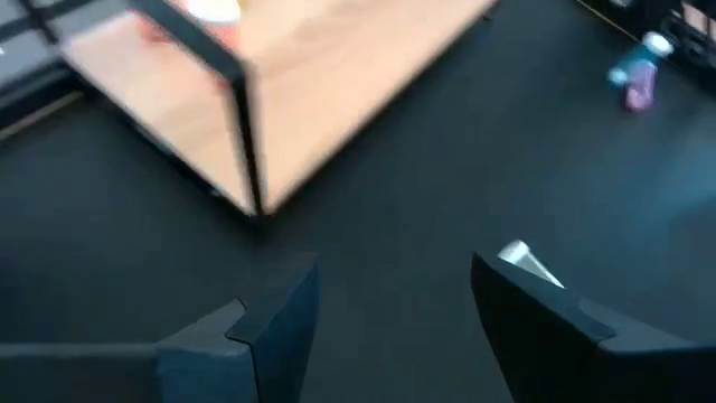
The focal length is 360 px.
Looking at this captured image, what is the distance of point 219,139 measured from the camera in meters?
0.245

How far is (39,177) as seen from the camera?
25.2 centimetres

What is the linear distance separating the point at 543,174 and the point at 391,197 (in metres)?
0.169

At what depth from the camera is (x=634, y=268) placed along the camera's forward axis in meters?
0.344

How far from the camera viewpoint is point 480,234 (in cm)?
31.8

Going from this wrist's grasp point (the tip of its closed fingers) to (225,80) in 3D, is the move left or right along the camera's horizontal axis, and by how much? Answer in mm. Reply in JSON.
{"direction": "left", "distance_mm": 56}

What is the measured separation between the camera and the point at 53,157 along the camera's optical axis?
259 mm

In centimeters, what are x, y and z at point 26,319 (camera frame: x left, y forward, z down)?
(20.3, 21.8, 6.9)

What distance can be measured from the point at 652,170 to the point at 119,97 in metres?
0.519

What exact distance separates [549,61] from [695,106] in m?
0.216

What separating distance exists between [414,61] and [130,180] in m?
0.252

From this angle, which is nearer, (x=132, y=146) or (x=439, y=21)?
(x=132, y=146)

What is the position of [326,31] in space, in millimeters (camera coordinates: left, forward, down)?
(30, 312, -150)

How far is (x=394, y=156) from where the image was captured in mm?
330

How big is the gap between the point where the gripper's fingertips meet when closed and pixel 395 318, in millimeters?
174

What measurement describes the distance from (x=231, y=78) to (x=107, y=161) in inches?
8.08

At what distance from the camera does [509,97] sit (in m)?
0.397

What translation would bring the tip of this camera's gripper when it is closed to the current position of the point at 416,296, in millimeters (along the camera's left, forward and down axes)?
(-33, 172, 51)

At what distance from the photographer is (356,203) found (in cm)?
30.1

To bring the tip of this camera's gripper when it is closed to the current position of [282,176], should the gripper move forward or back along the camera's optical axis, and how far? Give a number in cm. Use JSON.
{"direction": "forward", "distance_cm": 13.6}

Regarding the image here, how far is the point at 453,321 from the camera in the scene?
280 millimetres

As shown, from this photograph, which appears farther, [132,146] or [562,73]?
[562,73]

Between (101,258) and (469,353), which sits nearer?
(101,258)

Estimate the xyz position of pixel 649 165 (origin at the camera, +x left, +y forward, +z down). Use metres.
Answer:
(-0.328, 0.407, -0.045)

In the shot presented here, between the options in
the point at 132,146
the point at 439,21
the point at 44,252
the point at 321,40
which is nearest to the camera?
the point at 44,252

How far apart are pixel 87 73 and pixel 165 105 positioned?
0.059 metres

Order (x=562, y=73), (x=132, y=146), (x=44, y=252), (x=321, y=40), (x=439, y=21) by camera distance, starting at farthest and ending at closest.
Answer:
1. (x=562, y=73)
2. (x=439, y=21)
3. (x=321, y=40)
4. (x=132, y=146)
5. (x=44, y=252)
